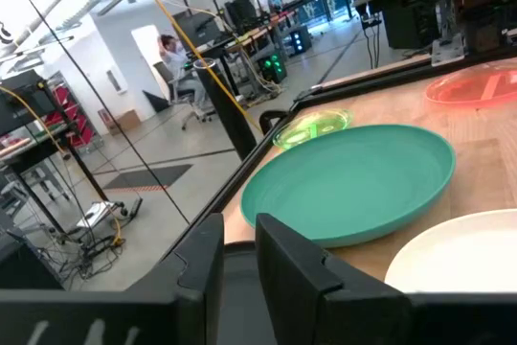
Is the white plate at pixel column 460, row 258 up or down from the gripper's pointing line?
down
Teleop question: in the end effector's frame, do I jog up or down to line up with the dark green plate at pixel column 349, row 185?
down
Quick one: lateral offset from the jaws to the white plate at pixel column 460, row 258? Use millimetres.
right 195 mm
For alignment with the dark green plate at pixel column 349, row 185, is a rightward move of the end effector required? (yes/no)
yes
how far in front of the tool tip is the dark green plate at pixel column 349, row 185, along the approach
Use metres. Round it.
0.27 m
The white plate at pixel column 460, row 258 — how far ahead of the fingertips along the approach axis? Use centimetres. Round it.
12 cm
